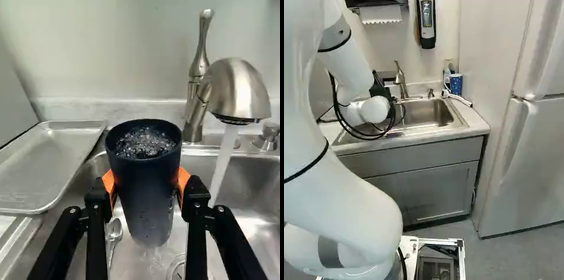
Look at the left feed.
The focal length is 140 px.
> Depth-wise, the metal tray seen at (28, 166) or the faucet seen at (241, 93): which comes first?
faucet
> What's the as-the-crow-flies distance from the metal tray seen at (28, 166) to the faucet seen at (241, 93) (centimetres)? Leave out the unit.
43.4
> Depth reading at the point at (260, 64) (centimetres)? Leave out the unit.
35.3
> How far is the sink seen at (257, 203) from where the picture was taken (centimetres)? Leave out the unit.
35.5
> Now determine: the point at (264, 61) or the point at (197, 238), which is farther from the camera?
point at (264, 61)
